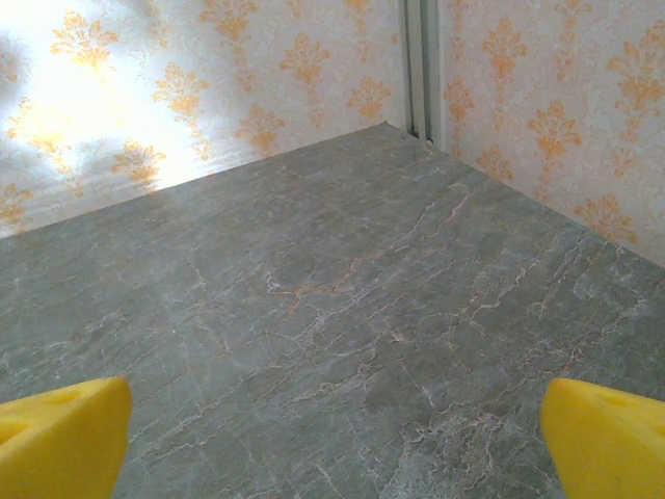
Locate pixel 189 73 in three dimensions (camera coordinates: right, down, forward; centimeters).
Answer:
(-15.7, -18.4, 43.0)

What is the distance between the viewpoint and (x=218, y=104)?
45.5cm

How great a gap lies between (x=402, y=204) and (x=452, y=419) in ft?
0.676

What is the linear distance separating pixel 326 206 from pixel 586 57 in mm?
235

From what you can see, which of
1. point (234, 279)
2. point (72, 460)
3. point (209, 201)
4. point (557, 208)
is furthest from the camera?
point (209, 201)

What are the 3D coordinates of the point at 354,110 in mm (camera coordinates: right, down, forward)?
(23, -172, 515)

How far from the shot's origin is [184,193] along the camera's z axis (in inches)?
17.83

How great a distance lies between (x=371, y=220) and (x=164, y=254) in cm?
18.2

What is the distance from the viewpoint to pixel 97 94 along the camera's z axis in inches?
16.15

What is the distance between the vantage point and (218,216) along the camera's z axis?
0.395m

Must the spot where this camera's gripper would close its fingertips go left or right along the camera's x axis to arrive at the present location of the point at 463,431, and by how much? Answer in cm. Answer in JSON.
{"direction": "right", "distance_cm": 5.8}

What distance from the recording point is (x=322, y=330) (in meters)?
0.250

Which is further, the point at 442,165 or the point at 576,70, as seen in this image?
the point at 442,165

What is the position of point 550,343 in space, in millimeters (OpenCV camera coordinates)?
(114, 52, 216)

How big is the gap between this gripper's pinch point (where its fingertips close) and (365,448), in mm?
110

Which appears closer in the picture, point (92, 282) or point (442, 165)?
point (92, 282)

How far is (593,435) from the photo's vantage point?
0.076 metres

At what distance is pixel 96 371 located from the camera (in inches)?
9.92

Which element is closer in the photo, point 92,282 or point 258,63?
point 92,282

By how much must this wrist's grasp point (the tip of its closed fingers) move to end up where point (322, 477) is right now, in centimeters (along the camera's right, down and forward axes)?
(-0.7, 6.7, 8.5)

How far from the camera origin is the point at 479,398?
19.7cm

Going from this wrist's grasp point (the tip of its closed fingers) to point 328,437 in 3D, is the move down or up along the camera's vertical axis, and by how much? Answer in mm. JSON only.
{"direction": "down", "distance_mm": 56}

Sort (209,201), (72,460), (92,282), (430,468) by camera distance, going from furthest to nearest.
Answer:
(209,201)
(92,282)
(430,468)
(72,460)

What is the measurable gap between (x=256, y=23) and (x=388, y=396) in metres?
0.402

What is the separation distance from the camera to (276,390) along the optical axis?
8.64 inches

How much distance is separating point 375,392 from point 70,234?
0.370 m

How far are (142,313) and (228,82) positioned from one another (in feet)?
0.913
